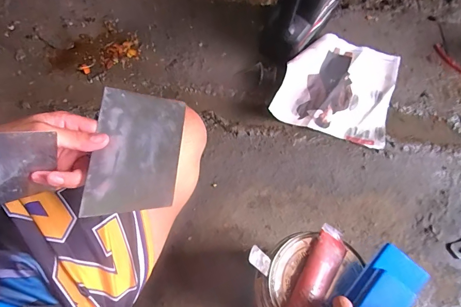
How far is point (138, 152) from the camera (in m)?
0.35
